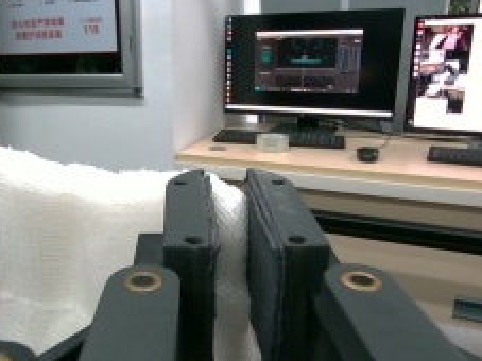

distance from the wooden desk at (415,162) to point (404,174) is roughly 0.13m
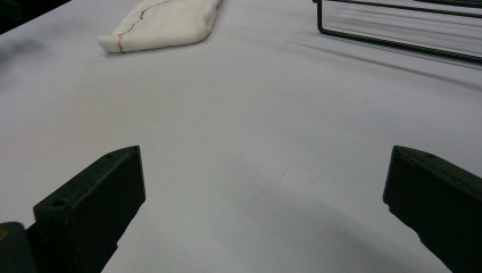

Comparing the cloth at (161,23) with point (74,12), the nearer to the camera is the cloth at (161,23).
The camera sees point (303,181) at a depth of 0.15m.
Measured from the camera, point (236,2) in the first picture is 1.84m away.
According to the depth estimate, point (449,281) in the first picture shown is 1.29m from the camera.
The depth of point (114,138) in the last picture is 0.21m.
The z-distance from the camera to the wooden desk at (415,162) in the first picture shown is 1.35m.
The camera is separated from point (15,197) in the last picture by 0.19m.
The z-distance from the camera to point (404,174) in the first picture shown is 1.25m.
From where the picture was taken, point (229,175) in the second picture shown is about 0.16m away.
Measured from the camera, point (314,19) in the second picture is 0.26m away.
